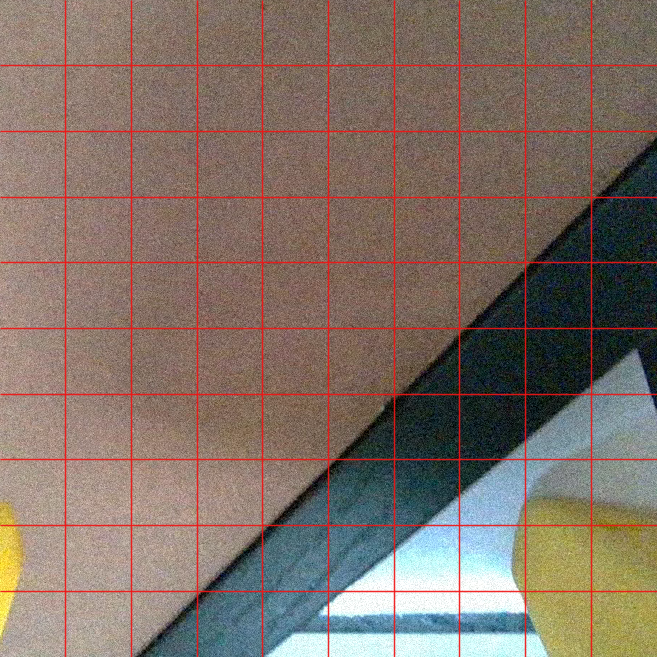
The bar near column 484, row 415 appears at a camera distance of 4 inches.
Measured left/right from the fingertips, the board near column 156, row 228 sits 1 inch to the left.
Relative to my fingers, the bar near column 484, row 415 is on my right.
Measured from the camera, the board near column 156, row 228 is 5 inches away.
